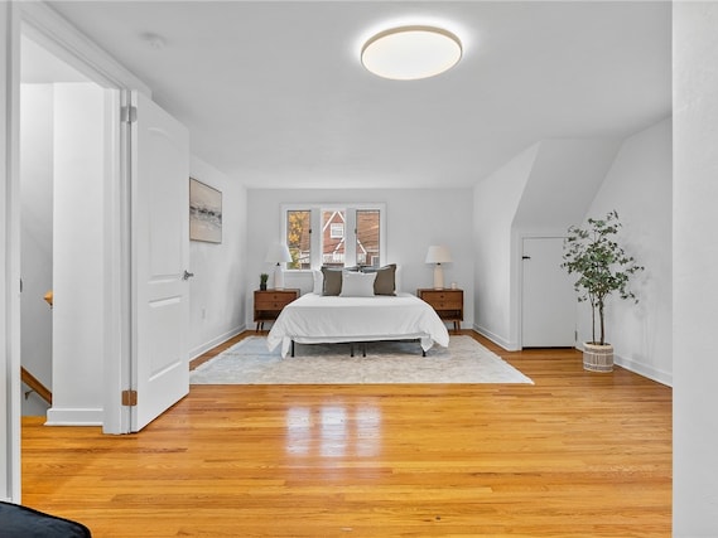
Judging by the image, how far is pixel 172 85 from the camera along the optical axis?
271 cm

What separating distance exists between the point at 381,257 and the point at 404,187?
115 cm

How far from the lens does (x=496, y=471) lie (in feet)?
6.58

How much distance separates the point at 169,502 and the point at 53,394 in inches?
58.5

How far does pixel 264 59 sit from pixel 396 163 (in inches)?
103

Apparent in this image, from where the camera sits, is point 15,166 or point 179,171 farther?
point 179,171

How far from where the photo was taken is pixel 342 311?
4.33 metres

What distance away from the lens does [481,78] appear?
2612 mm

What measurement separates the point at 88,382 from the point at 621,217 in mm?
4760

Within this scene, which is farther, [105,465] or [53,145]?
[53,145]

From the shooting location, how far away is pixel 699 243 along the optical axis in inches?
32.6

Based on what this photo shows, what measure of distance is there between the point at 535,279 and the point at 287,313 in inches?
116

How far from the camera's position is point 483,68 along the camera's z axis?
97.5 inches

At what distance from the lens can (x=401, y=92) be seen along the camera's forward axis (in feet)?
9.28

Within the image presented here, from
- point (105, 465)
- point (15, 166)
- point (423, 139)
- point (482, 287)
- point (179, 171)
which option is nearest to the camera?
point (15, 166)

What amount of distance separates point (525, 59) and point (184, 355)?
10.1 ft

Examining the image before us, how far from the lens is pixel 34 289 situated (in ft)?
9.36

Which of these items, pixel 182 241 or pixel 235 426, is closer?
pixel 235 426

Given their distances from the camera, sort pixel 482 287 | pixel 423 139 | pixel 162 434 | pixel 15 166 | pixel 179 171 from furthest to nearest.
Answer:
pixel 482 287 → pixel 423 139 → pixel 179 171 → pixel 162 434 → pixel 15 166

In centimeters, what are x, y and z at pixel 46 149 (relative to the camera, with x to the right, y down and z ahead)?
(-215, -82, 279)

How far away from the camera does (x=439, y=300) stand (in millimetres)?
5908

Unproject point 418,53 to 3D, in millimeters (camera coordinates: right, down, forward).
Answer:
(321, -1167, 2191)

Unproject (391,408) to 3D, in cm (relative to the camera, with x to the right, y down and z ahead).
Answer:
(23, 99, 286)
